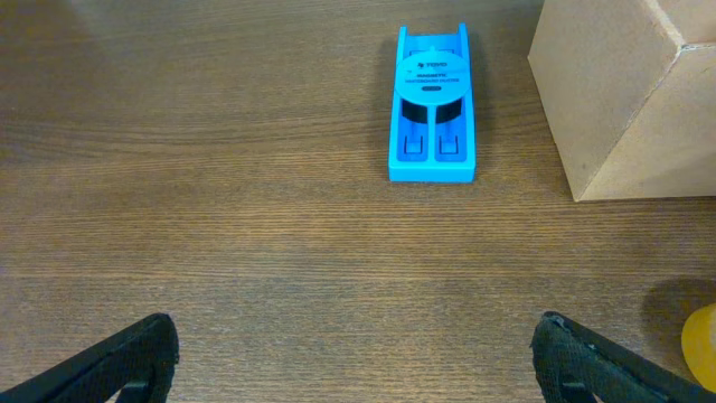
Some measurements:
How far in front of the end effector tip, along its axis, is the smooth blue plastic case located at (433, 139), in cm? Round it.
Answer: 15 cm
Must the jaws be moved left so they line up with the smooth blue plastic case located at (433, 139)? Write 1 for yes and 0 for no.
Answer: 0
